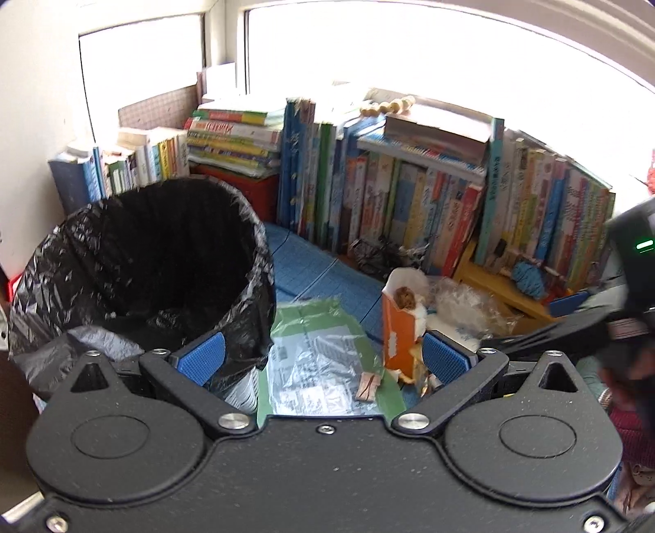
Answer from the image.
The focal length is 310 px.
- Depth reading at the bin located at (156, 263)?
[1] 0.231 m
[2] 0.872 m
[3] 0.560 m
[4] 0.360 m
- [4] 0.360 m
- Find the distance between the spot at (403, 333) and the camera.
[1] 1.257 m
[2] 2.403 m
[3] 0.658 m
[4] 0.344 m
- [4] 0.344 m
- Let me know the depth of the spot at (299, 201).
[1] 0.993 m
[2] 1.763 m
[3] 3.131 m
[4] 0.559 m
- [4] 0.559 m
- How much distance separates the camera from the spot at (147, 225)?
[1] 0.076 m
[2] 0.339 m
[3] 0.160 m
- [2] 0.339 m
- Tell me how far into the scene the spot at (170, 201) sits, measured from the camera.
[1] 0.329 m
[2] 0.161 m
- [1] 0.329 m
